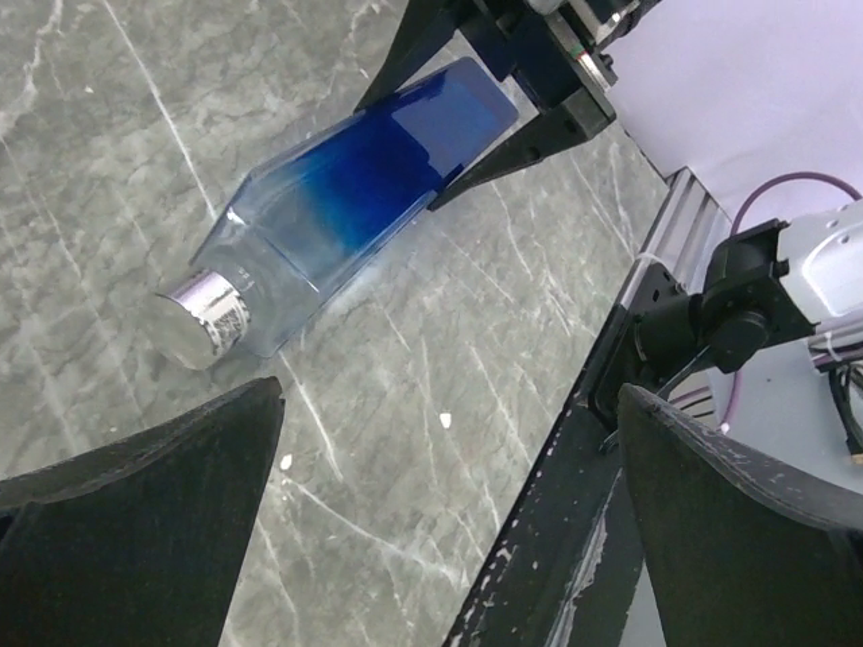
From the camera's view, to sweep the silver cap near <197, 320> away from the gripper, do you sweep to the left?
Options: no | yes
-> yes
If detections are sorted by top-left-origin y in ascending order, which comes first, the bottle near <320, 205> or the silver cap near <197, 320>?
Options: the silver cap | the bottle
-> the bottle
